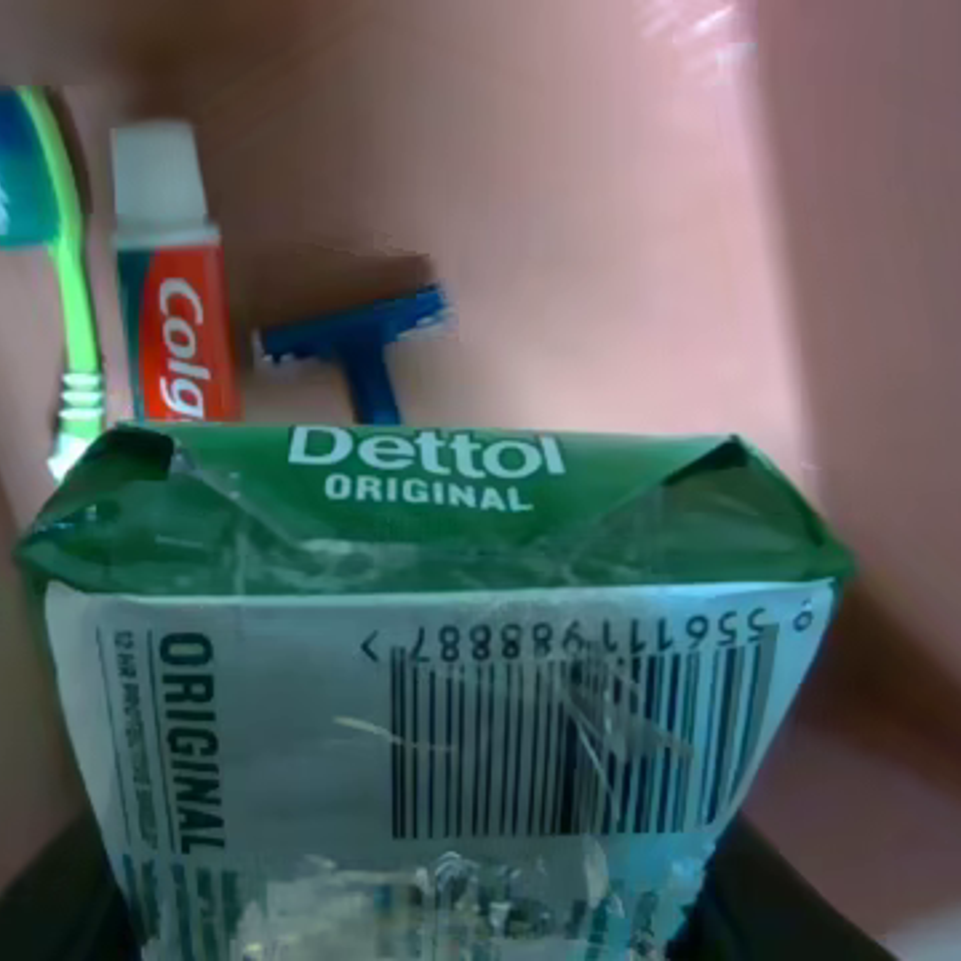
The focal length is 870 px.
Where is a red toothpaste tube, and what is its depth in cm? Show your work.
Pixel: (169, 236)
Edge pixels: (121, 280), (221, 268)
Apparent size = sqrt((221 - 121)**2 + (280 - 268)**2) = 101 px
Physical size ~ 1.9 cm
Depth = focal length * physical size / apparent size = 870 * 1.9 / 101 = 16.4 cm
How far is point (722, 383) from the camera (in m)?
0.208
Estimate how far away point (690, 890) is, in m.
0.062
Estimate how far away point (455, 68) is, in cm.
18.5
